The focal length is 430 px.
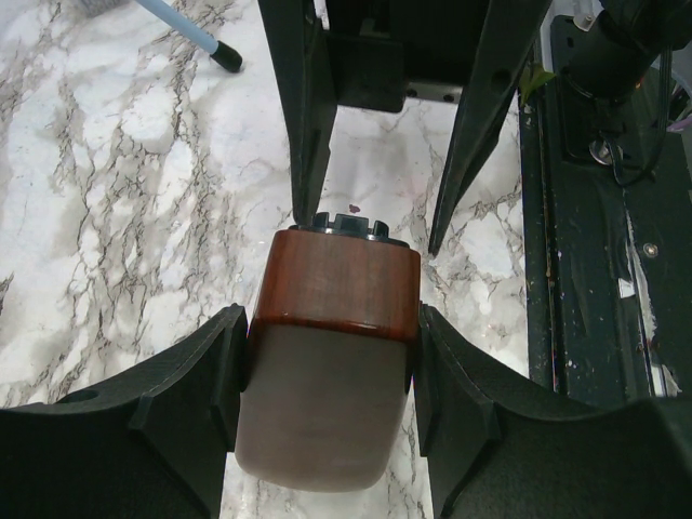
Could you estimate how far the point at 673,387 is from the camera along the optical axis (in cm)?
29.5

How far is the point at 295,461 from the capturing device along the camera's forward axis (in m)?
0.124

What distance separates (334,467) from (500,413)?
78 mm

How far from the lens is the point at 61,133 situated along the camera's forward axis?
0.361m

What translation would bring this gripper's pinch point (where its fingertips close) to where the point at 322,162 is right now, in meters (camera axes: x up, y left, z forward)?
(0.073, 0.007, 0.074)

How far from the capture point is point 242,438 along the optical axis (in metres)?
0.126

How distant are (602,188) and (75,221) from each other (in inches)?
17.20

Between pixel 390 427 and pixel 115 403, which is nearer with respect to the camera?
pixel 115 403

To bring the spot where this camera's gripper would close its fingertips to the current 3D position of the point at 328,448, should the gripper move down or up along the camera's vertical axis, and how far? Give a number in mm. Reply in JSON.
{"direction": "down", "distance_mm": 34}

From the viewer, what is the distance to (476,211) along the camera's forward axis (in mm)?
351

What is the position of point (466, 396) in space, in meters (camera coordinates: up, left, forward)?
(-0.024, -0.021, 0.077)

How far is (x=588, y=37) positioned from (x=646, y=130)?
10.2 cm

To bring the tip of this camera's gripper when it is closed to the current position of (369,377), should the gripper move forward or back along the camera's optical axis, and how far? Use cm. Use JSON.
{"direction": "back", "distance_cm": 4.2}

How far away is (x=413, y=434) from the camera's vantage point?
0.898ft

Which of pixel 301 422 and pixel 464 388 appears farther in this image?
pixel 301 422

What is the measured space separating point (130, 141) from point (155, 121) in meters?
0.028

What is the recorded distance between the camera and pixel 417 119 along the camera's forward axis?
1.283ft

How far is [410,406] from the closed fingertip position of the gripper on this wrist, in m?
0.158

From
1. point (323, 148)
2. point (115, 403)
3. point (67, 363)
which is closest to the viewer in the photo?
point (115, 403)

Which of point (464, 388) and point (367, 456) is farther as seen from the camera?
point (367, 456)

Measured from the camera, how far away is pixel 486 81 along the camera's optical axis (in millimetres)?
166

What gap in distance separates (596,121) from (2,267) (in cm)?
51.0

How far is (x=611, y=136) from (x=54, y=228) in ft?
1.575

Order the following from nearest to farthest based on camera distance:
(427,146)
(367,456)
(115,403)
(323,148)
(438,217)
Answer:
(115,403)
(367,456)
(438,217)
(323,148)
(427,146)

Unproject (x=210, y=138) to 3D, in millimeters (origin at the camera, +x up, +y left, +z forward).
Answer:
(109, 121, 367)

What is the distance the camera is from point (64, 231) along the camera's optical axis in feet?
1.053

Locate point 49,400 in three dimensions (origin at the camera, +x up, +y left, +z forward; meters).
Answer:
(-0.087, 0.193, 0.269)
